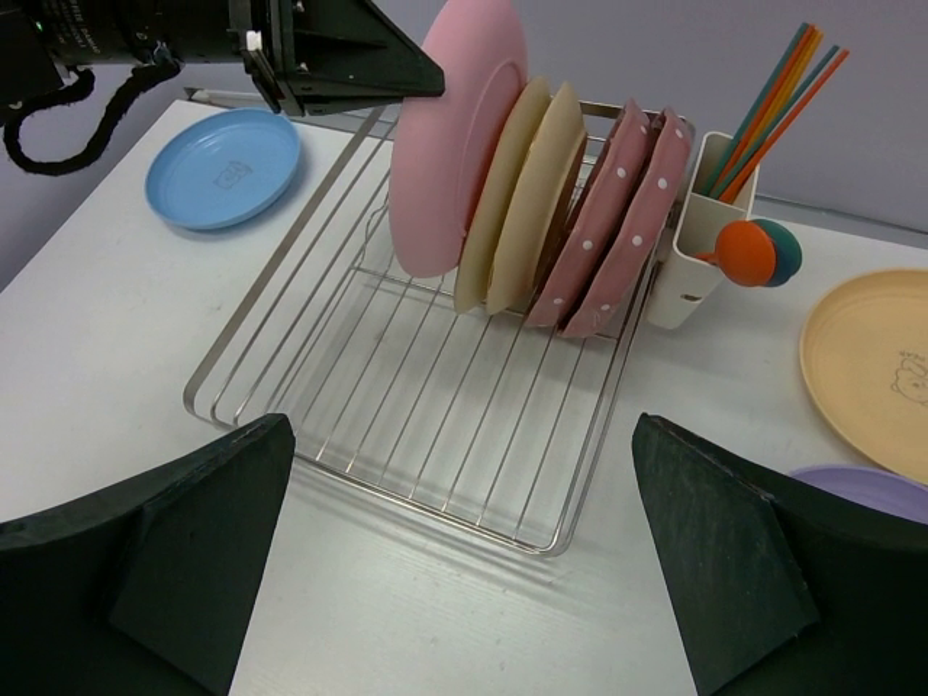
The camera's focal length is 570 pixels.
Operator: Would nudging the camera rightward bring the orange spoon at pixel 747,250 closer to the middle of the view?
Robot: Yes.
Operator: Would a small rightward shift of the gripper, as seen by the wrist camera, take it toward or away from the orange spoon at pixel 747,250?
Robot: Toward.
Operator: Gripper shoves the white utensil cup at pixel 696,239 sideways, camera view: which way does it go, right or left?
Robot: Right.
